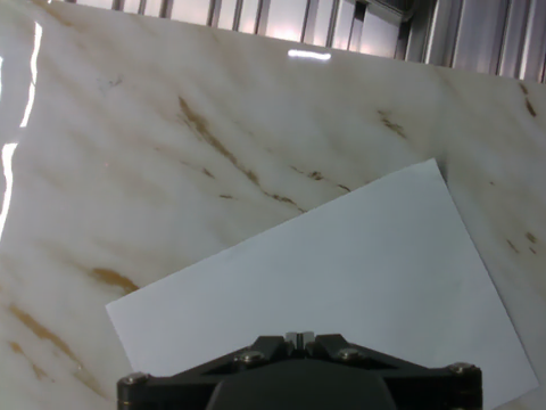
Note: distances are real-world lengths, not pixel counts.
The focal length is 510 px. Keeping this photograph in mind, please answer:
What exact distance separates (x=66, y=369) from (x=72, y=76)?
0.785 feet

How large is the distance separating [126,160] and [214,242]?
99 mm

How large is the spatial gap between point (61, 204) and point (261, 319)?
0.189m

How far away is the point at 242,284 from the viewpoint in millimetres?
426

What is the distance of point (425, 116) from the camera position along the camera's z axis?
41.9cm

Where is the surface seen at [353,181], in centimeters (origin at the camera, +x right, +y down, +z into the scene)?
(6.7, -1.9, 42.3)

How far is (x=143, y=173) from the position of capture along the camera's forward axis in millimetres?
433

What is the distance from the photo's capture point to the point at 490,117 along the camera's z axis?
0.416 meters

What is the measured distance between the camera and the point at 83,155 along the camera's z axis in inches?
17.20

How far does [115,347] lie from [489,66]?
0.387m

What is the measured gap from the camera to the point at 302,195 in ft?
1.394

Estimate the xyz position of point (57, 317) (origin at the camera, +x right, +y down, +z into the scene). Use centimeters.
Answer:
(-17.5, 9.1, 43.6)

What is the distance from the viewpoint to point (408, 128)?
42.0 cm

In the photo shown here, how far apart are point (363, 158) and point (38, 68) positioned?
0.279 m

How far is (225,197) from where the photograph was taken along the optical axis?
16.89 inches

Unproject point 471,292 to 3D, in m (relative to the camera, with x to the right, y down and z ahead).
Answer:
(0.163, 0.072, 0.414)

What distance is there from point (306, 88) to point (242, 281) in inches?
6.65

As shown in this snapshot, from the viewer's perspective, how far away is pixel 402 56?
424 mm
